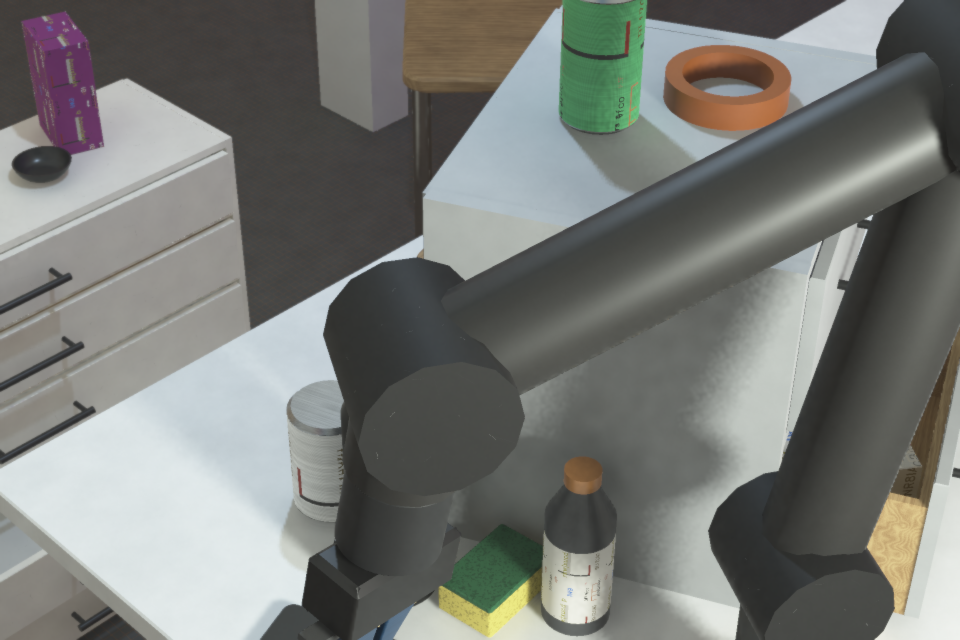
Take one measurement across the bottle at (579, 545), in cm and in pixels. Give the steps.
True size ~ 5.7 cm
Edge pixels: (543, 544), (614, 547)
Size in the image = sqrt((614 - 543)**2 + (547 - 544)**2) = 71 px
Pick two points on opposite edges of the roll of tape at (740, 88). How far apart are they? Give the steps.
True size ~ 10.2 cm
Edge pixels: (664, 82), (789, 93)
Size in the image = sqrt((789 - 664)**2 + (93 - 82)**2) = 125 px
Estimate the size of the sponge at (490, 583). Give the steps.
True size ~ 9.4 cm
Edge pixels: (455, 617), (535, 542)
Size in the image = sqrt((535 - 455)**2 + (617 - 542)**2) = 110 px
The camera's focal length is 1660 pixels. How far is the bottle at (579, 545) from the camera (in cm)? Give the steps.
Depth = focal length * true size / size in the image = 1660 * 5.7 / 71 = 133.3 cm
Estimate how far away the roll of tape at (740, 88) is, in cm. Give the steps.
Depth = focal length * true size / size in the image = 1660 * 10.2 / 125 = 135.5 cm
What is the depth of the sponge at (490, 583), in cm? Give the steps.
Depth = focal length * true size / size in the image = 1660 * 9.4 / 110 = 141.9 cm
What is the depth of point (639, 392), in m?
1.30
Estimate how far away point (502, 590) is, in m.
1.36
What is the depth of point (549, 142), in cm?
133.4
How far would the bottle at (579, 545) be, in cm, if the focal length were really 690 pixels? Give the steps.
Depth = focal length * true size / size in the image = 690 * 5.7 / 71 = 55.4 cm
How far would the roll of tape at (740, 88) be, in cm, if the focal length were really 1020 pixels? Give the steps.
Depth = focal length * true size / size in the image = 1020 * 10.2 / 125 = 83.2 cm
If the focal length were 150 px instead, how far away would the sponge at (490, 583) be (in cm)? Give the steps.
Depth = focal length * true size / size in the image = 150 * 9.4 / 110 = 12.8 cm
